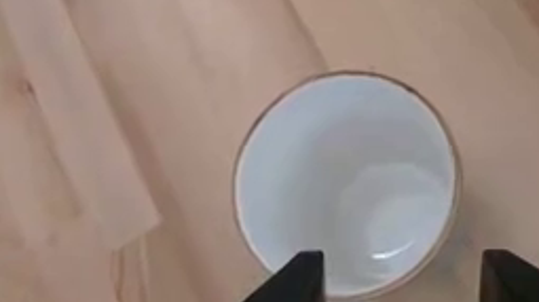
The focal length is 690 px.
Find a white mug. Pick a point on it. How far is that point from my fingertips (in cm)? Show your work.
Where the fingertips would meet: at (413, 275), depth ~ 10.9 cm
White mug: at (347, 178), depth ~ 38.7 cm
Forward = object depth - fingertip depth = 38.7 - 10.9 = 27.8 cm
Right of the fingertips ~ -1.0 cm
Down from the fingertips ~ -0.7 cm
Distance = sqrt(forward**2 + right**2 + down**2) = sqrt(27.8**2 + (-1.0)**2 + (-0.7)**2) = 27.8 cm
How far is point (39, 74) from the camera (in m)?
0.47
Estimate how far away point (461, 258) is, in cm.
37.2
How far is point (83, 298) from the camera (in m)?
0.42
